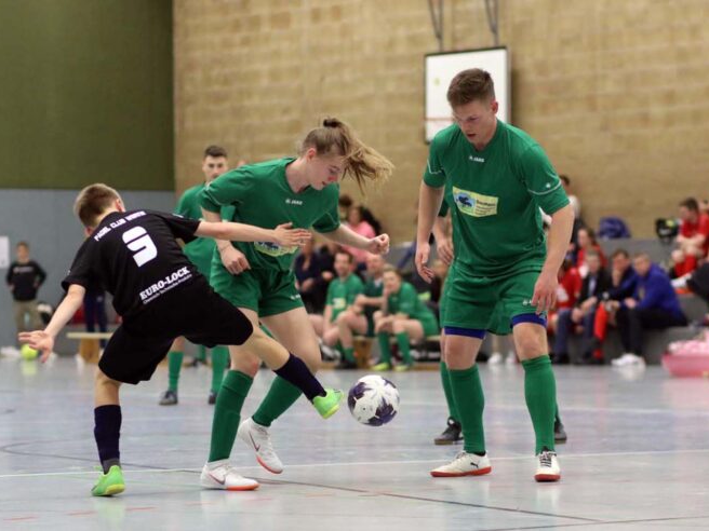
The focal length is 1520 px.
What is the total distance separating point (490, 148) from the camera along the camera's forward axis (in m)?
7.20

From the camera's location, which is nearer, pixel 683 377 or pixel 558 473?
pixel 558 473

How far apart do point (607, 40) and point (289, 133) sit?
698 centimetres

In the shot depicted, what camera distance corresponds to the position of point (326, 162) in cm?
705

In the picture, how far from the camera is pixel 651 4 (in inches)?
892

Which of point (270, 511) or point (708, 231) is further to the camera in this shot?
point (708, 231)

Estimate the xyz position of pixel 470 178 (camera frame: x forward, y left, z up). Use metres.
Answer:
(7.25, -0.55, 0.41)

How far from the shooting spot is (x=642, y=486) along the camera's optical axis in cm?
665

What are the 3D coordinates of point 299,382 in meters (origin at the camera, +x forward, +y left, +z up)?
(6.81, 0.24, -0.53)

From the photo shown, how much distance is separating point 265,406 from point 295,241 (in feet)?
3.32

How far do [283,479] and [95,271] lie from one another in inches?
54.0

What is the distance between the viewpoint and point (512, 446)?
28.8 ft

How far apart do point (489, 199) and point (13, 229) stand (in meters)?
22.7

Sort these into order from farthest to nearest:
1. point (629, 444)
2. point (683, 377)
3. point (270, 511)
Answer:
point (683, 377)
point (629, 444)
point (270, 511)

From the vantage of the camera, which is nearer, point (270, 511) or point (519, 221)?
point (270, 511)

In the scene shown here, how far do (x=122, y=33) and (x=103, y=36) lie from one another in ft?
1.34

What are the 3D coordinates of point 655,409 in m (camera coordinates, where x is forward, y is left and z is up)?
(11.71, -2.32, -1.11)

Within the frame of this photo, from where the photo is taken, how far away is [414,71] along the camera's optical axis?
25857mm

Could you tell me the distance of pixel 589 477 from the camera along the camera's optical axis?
704cm

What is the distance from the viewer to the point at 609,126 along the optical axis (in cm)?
2334

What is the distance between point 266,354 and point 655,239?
618 inches

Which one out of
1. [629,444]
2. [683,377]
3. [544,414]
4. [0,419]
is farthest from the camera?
[683,377]

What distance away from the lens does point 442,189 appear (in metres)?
7.81
